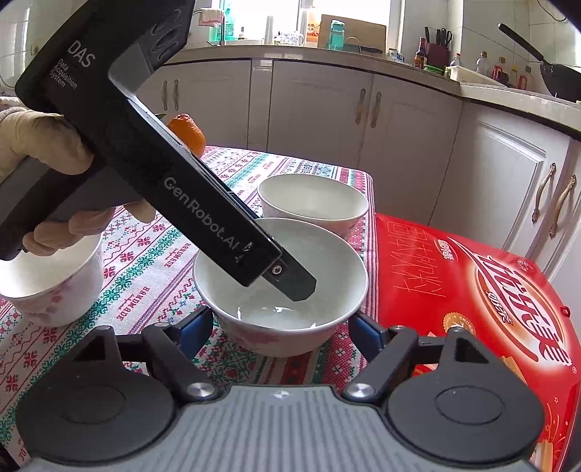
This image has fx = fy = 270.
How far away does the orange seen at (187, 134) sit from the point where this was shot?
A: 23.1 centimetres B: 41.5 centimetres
B
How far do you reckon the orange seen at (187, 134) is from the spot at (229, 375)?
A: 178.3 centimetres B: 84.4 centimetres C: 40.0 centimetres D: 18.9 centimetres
C
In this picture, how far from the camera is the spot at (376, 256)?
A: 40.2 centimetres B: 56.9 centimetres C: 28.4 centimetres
C
